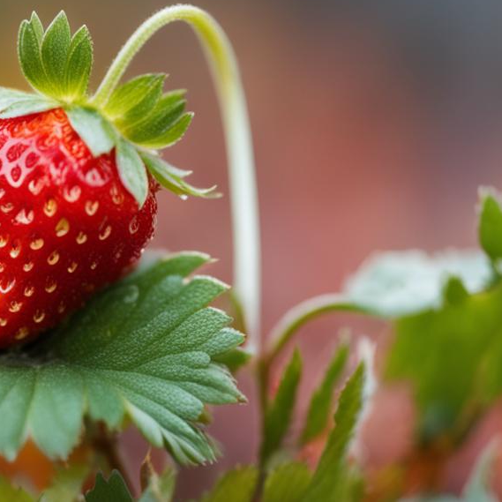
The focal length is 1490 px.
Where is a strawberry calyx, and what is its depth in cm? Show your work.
Pixel: (92, 117)
Opposite edges: (18, 56), (219, 194)
Span in pixels = sqrt((219 - 18)**2 + (194 - 56)**2) = 244 px
Actual span ~ 2.7 cm
Depth = focal length * actual span / span in pixels = 1490 * 2.7 / 244 = 16.5 cm
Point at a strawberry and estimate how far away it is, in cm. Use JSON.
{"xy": [46, 191], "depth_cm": 16.0}
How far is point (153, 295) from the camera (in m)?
0.168
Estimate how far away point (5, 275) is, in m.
0.163
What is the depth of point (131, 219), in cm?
16.4
